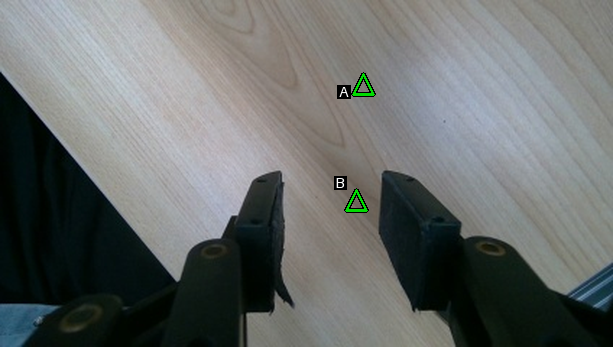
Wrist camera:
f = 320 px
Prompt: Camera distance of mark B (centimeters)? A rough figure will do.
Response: 17 cm

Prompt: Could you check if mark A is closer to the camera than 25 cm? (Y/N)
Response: Y

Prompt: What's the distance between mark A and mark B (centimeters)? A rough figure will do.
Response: 6 cm

